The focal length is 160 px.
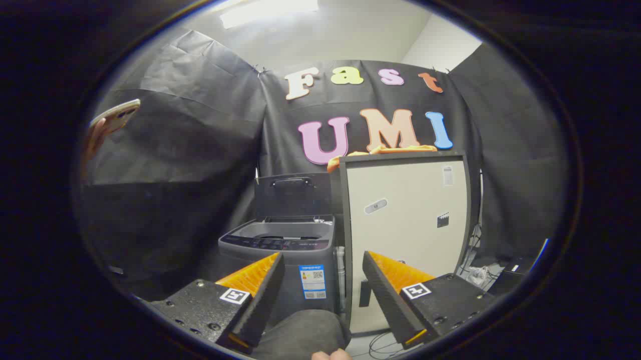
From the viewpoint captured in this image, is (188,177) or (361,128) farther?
(361,128)

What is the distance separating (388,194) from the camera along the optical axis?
0.35m

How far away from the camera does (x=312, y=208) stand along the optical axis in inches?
26.23

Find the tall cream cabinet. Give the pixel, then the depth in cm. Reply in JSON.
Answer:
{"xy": [405, 220], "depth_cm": 34.4}

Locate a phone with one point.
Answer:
(112,120)

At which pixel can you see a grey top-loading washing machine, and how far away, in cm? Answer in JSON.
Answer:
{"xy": [288, 250], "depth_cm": 38.2}

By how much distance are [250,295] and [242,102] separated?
1004 mm

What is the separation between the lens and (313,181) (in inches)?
26.01

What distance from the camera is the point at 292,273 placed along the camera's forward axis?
1.197 ft

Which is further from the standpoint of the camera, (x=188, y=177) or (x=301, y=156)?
(x=301, y=156)

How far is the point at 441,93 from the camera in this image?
0.75 meters

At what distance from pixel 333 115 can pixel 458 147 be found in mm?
836

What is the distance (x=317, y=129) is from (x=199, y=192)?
28.76 inches

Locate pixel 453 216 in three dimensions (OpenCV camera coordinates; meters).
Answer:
(0.343, 0.090, 0.329)

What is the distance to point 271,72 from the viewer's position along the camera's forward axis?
96.7 centimetres

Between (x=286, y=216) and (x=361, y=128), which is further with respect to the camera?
(x=361, y=128)

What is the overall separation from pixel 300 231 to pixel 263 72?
1405 mm

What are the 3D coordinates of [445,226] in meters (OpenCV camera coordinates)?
(0.317, 0.121, 0.331)

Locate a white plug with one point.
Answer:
(478,275)

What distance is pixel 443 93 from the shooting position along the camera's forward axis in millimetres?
747

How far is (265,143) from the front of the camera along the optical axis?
0.90 metres
